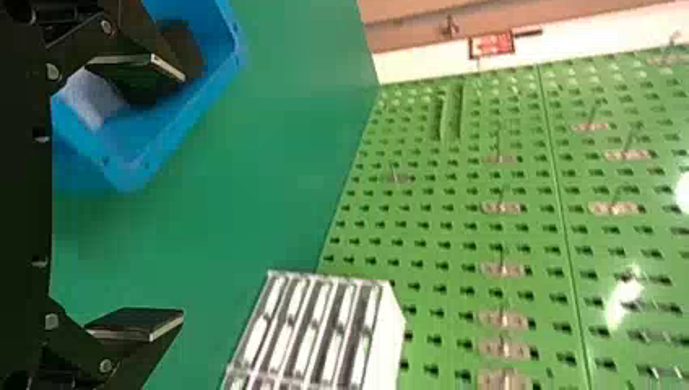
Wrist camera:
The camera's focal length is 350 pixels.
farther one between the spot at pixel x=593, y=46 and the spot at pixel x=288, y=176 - the spot at pixel x=593, y=46
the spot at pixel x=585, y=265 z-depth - 61.3 centimeters
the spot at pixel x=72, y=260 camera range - 32.9 centimeters
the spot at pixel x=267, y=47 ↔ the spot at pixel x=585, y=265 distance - 68.2 centimeters
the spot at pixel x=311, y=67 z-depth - 76.7 centimeters
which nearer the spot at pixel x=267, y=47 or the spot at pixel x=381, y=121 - the spot at pixel x=267, y=47
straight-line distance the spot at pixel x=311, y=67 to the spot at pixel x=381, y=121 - 37.2 centimeters
